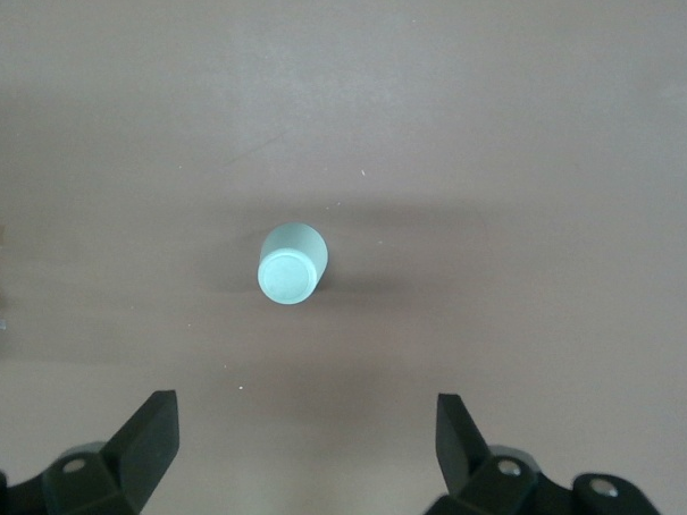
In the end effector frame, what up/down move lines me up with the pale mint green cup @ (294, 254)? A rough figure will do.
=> up by 2 centimetres
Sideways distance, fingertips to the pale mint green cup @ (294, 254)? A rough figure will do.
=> left by 3 centimetres
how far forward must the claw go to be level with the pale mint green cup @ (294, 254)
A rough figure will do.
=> 25 centimetres
